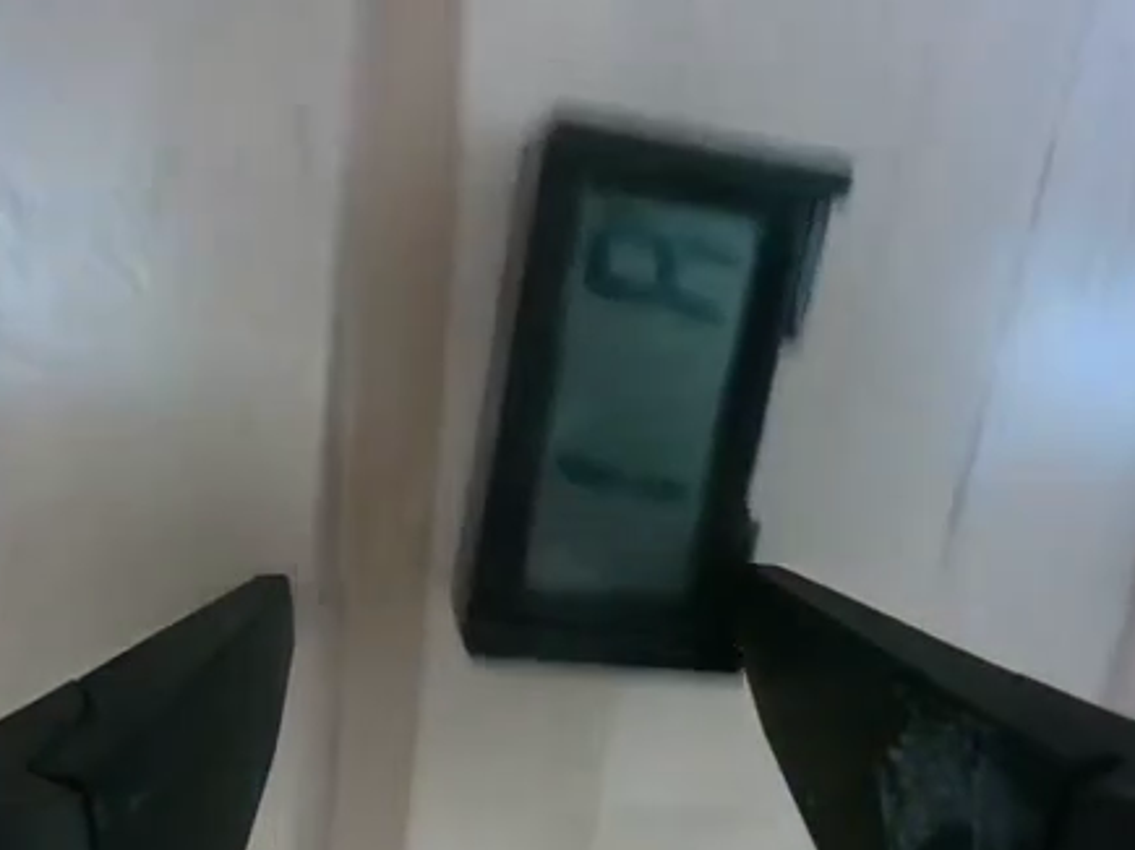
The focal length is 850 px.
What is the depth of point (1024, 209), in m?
0.111
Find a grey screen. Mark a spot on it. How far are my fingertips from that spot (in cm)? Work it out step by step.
Where the fingertips would meet: at (527, 604), depth ≈ 11.0 cm
Grey screen: at (640, 400), depth ≈ 9.7 cm
Ahead = object depth − fingertip depth = 9.7 − 11.0 = -1.3 cm
Right of the fingertips ≈ 1.2 cm
Down from the fingertips ≈ -2.6 cm
Straight-line distance = √(ahead² + right² + down²) = √((-1.3)² + 1.2² + (-2.6)²) = 3.1 cm
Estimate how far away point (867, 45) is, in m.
0.104
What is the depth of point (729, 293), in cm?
9.5
